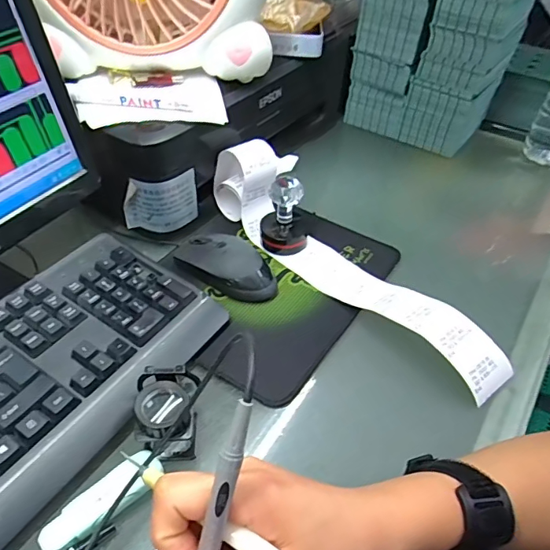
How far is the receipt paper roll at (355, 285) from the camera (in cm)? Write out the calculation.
Edge pixels: (221, 151), (489, 399)
Actual size ≈ 36.3 cm
Size in pixels = √((489 − 221)² + (399 − 151)²) = 365 px
Focal length ≈ 460 px
Distance = focal length × actual size ÷ size in pixels = 460 × 36.3 ÷ 365 = 45.7 cm
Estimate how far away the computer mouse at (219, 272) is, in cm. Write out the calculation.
Edge pixels: (187, 240), (276, 295)
Actual size ≈ 10.6 cm
Size in pixels = √((276 − 187)² + (295 − 240)²) = 105 px
Distance = focal length × actual size ÷ size in pixels = 460 × 10.6 ÷ 105 = 46.4 cm
